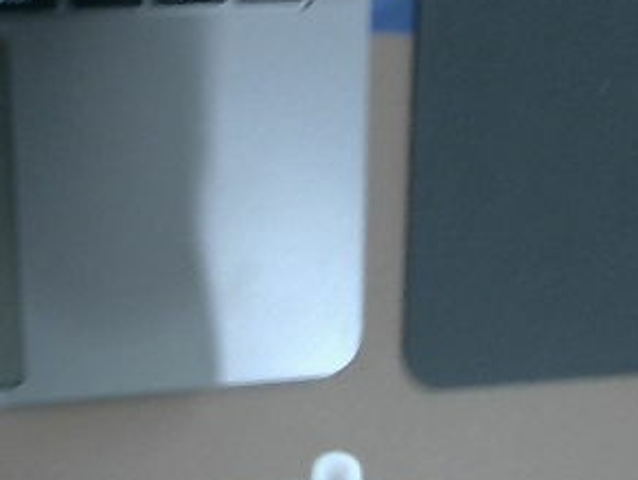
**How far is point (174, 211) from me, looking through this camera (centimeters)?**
That's 25.6 cm.

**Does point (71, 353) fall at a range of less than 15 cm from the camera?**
no

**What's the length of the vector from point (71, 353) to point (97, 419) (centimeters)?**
Just about 1.9 cm.

